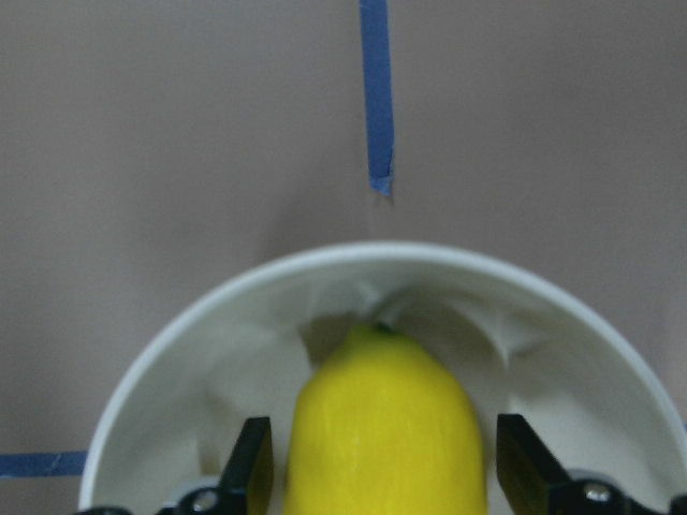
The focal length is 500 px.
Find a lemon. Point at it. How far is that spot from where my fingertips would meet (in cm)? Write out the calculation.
Where the fingertips would meet: pixel (382, 437), depth ≈ 16.0 cm
Lemon: pixel (381, 420), depth ≈ 13.3 cm
Forward = object depth - fingertip depth = 13.3 - 16.0 = -2.7 cm
Right of the fingertips ≈ -0.2 cm
Down from the fingertips ≈ -1.4 cm
Distance = √(forward² + right² + down²) = √((-2.7)² + (-0.2)² + (-1.4)²) = 3.0 cm
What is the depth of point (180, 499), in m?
0.108
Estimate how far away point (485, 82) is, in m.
0.179
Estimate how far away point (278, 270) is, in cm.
15.3
